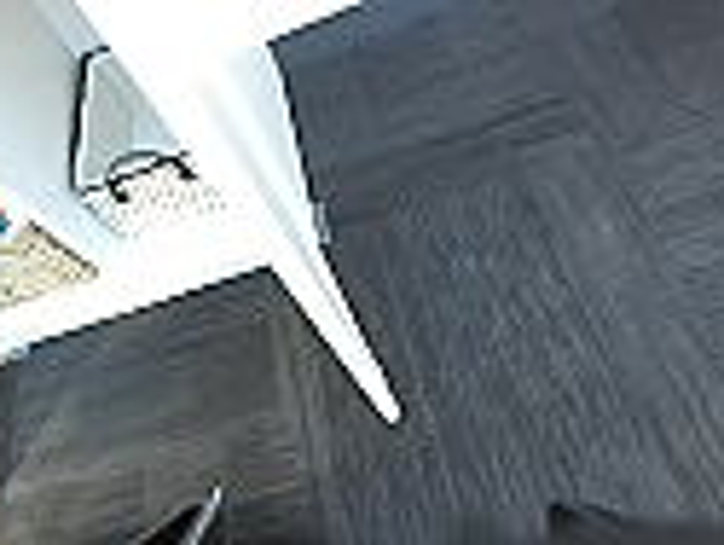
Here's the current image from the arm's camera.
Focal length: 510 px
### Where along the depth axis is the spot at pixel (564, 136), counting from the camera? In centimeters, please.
103.7

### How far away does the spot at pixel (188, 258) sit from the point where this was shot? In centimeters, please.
97.5

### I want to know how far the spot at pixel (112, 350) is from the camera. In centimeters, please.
101.6

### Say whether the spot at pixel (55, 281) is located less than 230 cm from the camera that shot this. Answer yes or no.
Yes

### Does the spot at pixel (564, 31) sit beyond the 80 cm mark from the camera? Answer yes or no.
Yes

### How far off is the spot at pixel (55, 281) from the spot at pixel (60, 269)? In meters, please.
0.051

